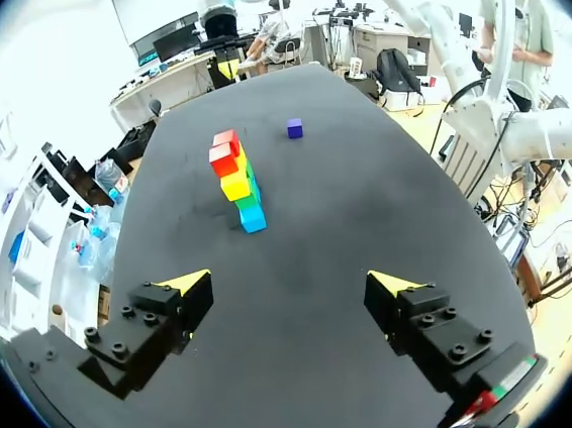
- Distance from the red cube at (220, 155) to the purple cube at (294, 125)?
(a) 124 mm
(b) 216 mm
- b
- Please work out how wide the yellow cube at (235, 187) is.
(a) 82 mm
(b) 53 mm
(c) 22 mm
(d) 34 mm
- d
- Find which of the red cube at (220, 155) and the purple cube at (294, 125) lies farther from the camera.
(a) the purple cube
(b) the red cube
- a
